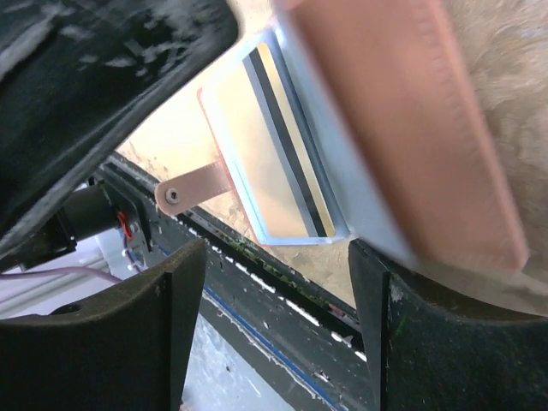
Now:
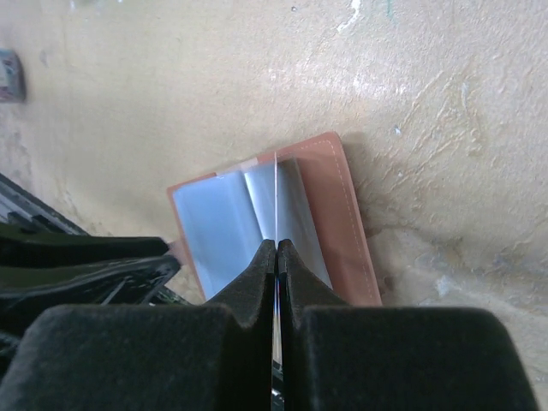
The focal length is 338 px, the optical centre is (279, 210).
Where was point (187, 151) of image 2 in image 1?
hidden
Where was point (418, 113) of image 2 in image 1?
out of view
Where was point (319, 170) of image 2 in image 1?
out of view
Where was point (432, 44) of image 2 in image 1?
out of view
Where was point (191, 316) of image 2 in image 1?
on the gripper
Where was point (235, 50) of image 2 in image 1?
out of view
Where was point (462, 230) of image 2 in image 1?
out of view
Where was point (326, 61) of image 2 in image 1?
out of view
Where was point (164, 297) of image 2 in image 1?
[226, 238]
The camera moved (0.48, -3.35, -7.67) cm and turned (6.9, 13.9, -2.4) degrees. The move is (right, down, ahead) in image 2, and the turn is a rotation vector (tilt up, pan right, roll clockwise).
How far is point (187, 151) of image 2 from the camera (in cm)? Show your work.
Match in image 1: hidden, so can't triangulate
Depth by eye ≈ 23.9 cm
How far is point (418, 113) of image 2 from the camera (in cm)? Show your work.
Match in image 1: out of view, so can't triangulate
Depth by eye ≈ 14.4 cm
